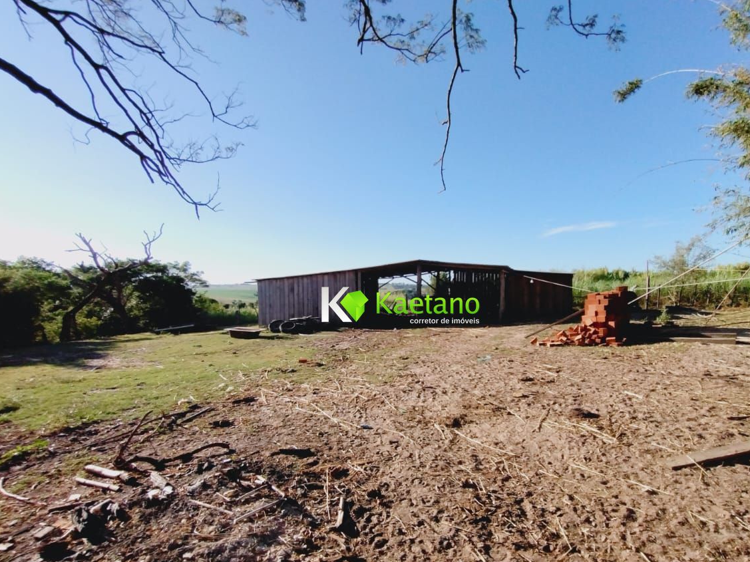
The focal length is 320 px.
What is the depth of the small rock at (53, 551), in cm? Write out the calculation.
Edges: (38, 553), (69, 544)
Physical span ≈ 15.6 cm
Span in the image = √((69 - 38)² + (553 - 544)²) = 32 px
Depth = focal length × physical span / span in the image = 320 × 15.6 / 32 = 156.0 cm
